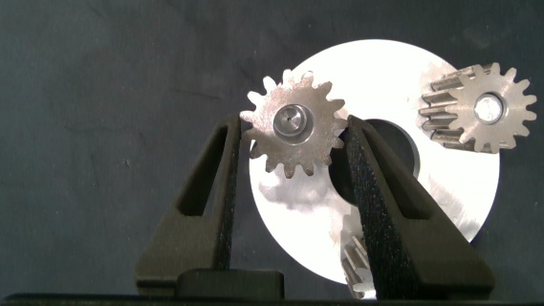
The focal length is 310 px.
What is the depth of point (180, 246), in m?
0.07
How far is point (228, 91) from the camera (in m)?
0.18
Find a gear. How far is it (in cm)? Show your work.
Location: (295, 123)
Edges: (286, 70), (299, 163)
Size in pixels = sqrt((299 - 286)^2 + (163 - 70)^2) = 94 px
Real size: about 3.4 cm
Depth = focal length * real size / size in pixels = 310 * 3.4 / 94 = 11.2 cm
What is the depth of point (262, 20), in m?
0.18
